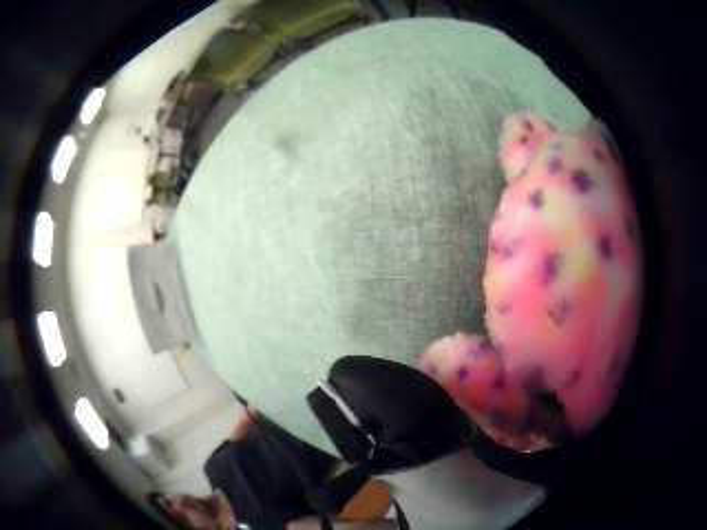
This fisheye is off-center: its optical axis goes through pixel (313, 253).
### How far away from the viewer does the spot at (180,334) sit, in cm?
41.1

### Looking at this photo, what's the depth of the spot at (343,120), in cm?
9.1

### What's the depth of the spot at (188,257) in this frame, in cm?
28.6

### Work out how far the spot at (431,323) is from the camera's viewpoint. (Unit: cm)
7.8

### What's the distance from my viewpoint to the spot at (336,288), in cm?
11.0

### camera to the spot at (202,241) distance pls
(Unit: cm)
23.2

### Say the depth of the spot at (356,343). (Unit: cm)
10.6

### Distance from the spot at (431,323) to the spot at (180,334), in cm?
62.3

